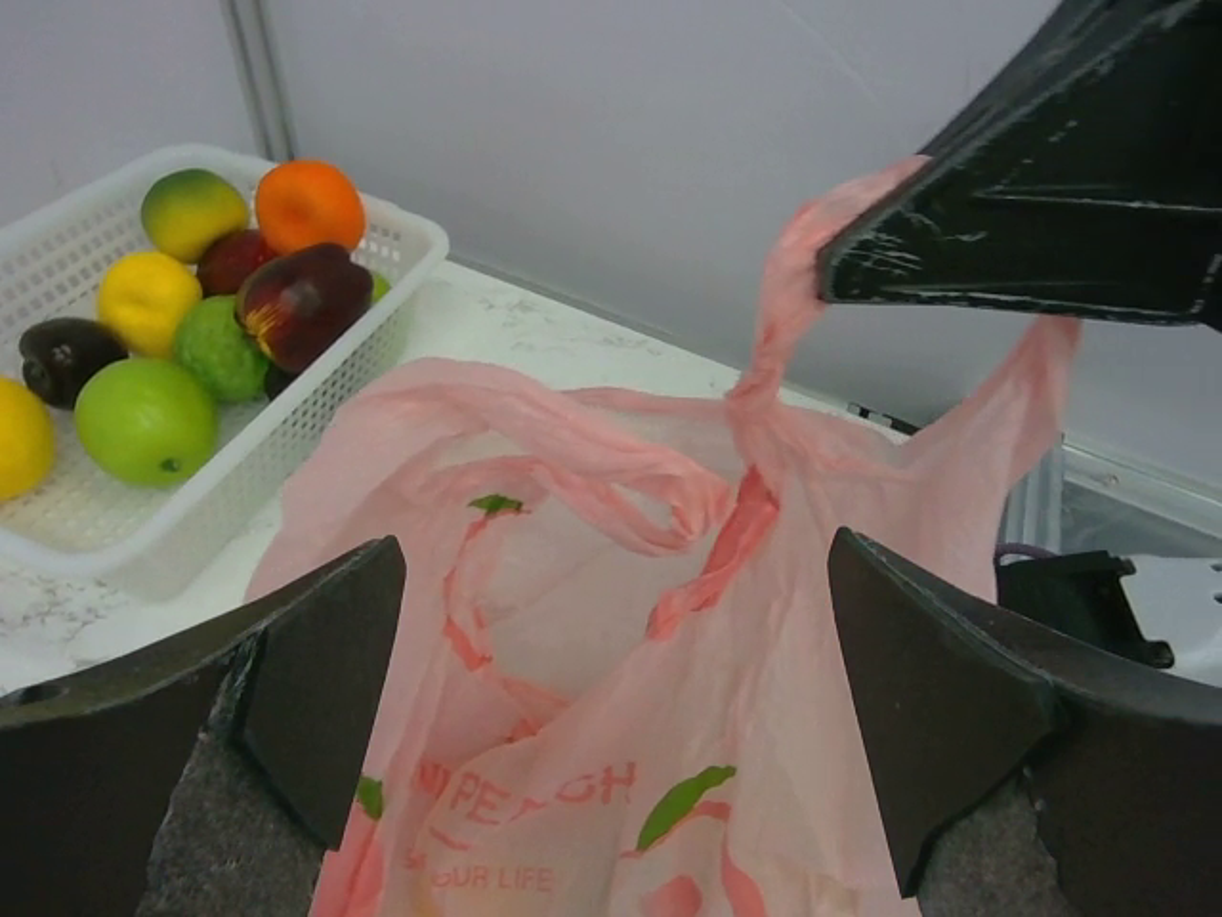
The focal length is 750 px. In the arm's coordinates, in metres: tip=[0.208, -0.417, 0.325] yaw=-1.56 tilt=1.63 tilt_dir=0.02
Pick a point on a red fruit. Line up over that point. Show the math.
Red fruit: pixel (308, 295)
Spot straight below the gripper: (554, 914)
Gap right in the picture ~ -0.177 m
Gap up in the picture ~ 0.306 m
Picture right, in the arm's axes = (cos(yaw), sin(yaw)) = (cos(-1.56), sin(-1.56)) = (0.011, -1.000)
Picture up, in the arm's axes = (-sin(yaw), cos(yaw)) = (1.000, 0.011)
Move = gap right * picture right + gap up * picture up = -0.177 * (0.011, -1.000) + 0.306 * (1.000, 0.011) = (0.304, 0.180) m
New position = tip + move = (0.208, -0.417) + (0.304, 0.180) = (0.512, -0.237) m
Length of the move = sqrt(0.304**2 + 0.180**2) = 0.353 m
Lined up before the move (within 0.02 m)? 0.353 >= 0.02, so no
